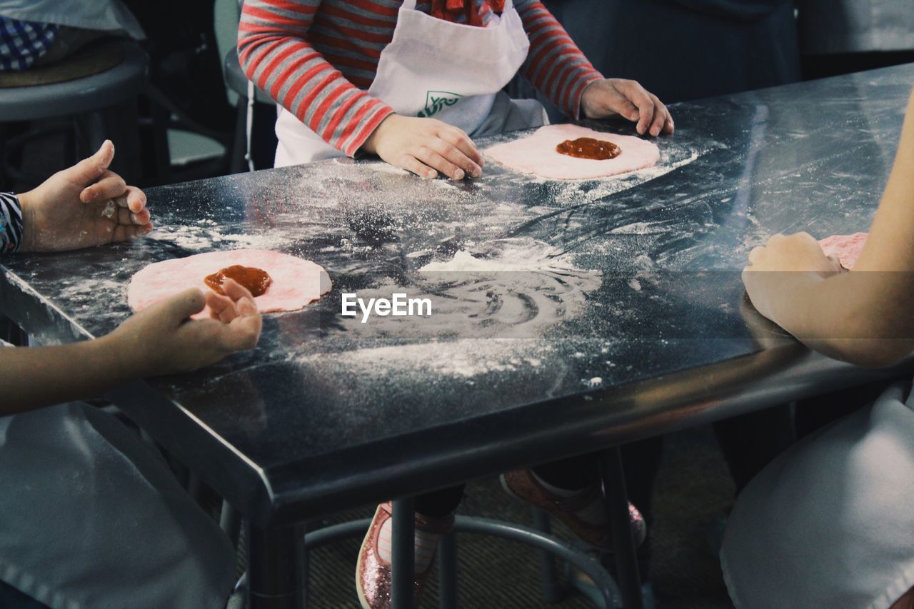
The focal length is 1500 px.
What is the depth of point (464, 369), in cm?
114.1
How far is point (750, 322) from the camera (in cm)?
121.9
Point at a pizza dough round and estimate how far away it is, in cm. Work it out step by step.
Position in the image: (198, 266)
Edges: (131, 279), (328, 277)
Size in the image = √((328 − 131)² + (279 − 277)²) = 197 px
Physical size ≈ 16.5 cm
Depth = focal length × physical size / size in the image = 1500 × 16.5 / 197 = 125.6 cm
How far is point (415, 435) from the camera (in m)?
1.07
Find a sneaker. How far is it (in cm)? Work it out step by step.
Position in the image: (568, 507)
Edges: (499, 476), (643, 539)
Size in the image = √((643 − 499)² + (539 − 476)²) = 157 px
Physical size ≈ 17.0 cm
Depth = focal length × physical size / size in the image = 1500 × 17.0 / 157 = 162.4 cm
